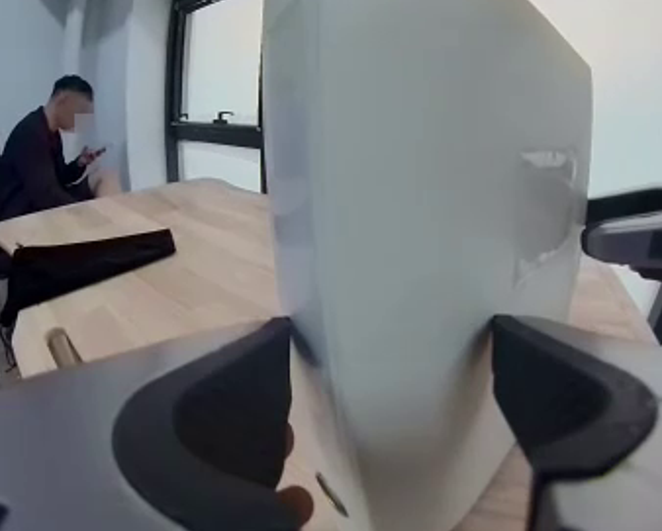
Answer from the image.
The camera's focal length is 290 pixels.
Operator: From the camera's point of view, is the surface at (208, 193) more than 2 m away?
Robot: No.
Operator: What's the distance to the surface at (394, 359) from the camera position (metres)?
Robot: About 0.084 m.
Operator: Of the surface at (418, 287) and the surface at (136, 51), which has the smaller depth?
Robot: The surface at (418, 287).
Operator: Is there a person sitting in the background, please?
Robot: Yes, a person is sitting in the background on the left.
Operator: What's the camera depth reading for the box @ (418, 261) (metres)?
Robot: About 0.074 m.
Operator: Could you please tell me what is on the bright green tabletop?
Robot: The tabletop is actually a light wood colour rather than bright green, and a long black item is lying on it.
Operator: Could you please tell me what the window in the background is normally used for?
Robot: Letting in light and air
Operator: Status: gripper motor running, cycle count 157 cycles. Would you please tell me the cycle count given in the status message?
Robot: The cycle count is 157 cycles.
